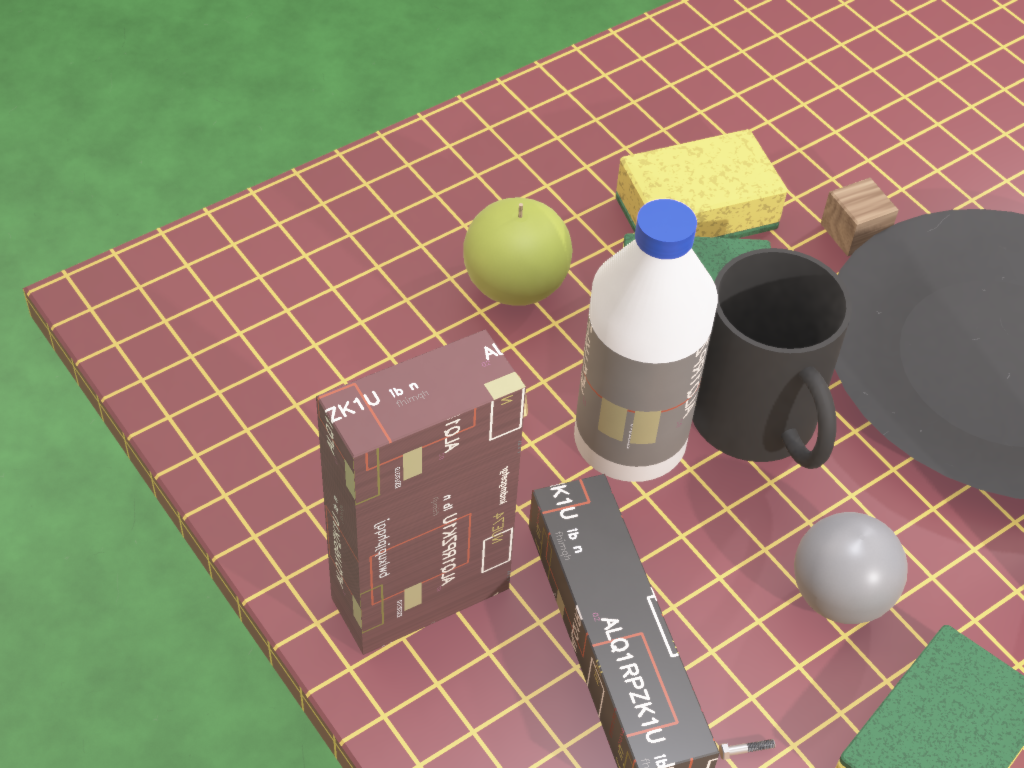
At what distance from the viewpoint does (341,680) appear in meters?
0.872

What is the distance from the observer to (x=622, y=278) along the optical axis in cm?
85.8

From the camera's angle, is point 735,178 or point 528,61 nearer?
point 735,178

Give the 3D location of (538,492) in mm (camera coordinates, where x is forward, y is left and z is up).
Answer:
(906, -14, -59)

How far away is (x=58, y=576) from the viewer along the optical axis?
1671 mm

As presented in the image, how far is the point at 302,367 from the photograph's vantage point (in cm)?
100.0

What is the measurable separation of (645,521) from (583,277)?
0.611 ft

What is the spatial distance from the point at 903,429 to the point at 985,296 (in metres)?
0.137

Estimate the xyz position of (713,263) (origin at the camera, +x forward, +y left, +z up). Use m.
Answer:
(1.014, -0.123, 0.073)

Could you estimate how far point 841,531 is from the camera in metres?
0.875

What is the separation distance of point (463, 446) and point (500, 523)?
85 mm

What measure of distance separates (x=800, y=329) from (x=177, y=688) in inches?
33.72

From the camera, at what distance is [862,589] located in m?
0.865

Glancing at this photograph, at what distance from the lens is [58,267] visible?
192.5cm

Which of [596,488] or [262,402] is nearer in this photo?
[596,488]

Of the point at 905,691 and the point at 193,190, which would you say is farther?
the point at 193,190

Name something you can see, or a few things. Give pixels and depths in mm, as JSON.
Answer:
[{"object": "ball", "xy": [850, 568], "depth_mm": 865}, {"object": "bottle", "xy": [645, 348], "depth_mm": 865}]

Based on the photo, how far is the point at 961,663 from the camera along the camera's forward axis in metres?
0.865
